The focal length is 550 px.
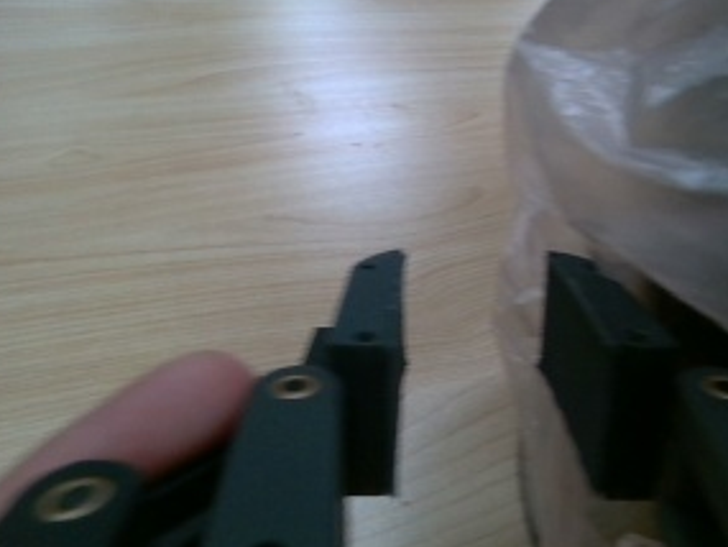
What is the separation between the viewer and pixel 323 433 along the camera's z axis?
0.208 ft

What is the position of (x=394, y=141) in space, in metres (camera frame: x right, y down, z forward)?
(0.016, -0.066, 0.277)

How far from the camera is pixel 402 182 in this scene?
0.844ft

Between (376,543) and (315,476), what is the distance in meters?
0.117

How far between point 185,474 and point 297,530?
2.4 centimetres

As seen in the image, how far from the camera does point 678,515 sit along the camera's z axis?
0.065 m

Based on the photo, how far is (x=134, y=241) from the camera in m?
0.230

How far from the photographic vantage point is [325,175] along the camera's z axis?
25.8cm

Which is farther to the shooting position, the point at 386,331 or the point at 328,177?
the point at 328,177

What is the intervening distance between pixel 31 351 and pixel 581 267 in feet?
0.605

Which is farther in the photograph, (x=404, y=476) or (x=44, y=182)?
(x=44, y=182)

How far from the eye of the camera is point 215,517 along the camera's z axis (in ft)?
0.175

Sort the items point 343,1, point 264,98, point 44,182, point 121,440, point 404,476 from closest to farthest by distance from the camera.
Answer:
1. point 121,440
2. point 404,476
3. point 44,182
4. point 264,98
5. point 343,1

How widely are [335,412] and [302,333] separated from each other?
13.8cm

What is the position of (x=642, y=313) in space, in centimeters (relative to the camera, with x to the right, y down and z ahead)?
(4.2, 0.6, 7.9)

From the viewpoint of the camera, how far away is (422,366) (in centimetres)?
19.6

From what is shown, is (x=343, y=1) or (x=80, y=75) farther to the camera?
(x=343, y=1)

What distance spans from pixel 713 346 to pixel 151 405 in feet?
0.269

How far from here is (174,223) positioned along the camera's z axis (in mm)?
236

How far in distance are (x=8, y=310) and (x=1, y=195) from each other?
63 mm

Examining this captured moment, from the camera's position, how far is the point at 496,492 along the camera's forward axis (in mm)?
168

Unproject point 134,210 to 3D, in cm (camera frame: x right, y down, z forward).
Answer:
(-9.4, -2.6, 24.1)

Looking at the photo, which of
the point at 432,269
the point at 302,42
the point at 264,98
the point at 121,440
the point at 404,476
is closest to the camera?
the point at 121,440
